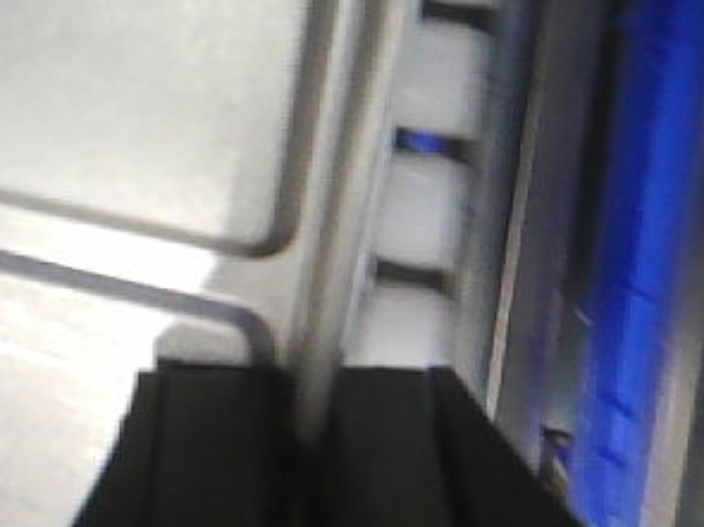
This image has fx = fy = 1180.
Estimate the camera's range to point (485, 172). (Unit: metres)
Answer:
0.292 m
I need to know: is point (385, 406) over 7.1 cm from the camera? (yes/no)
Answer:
Yes
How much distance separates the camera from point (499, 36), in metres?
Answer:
0.288 m
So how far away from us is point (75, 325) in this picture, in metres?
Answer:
0.135 m
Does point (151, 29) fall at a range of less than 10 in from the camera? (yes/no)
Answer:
Yes
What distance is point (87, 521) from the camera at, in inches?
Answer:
3.6 in
